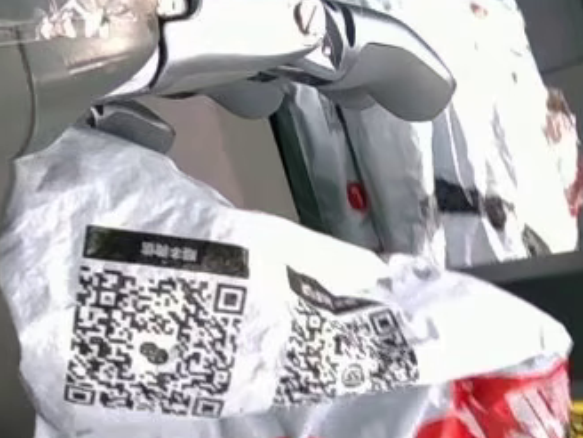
Not the pixel distance, the real one: how far is the surface at (317, 127) from the surface at (486, 47)?
A. 0.33 meters B. 0.23 meters
B

Not the pixel distance, the real one: how far is the surface at (511, 116) from the surface at (484, 161)?
A. 0.06 meters B. 0.10 meters
B

the camera and the surface at (511, 116) less than 0.3 meters apart?
A. Yes B. No
B

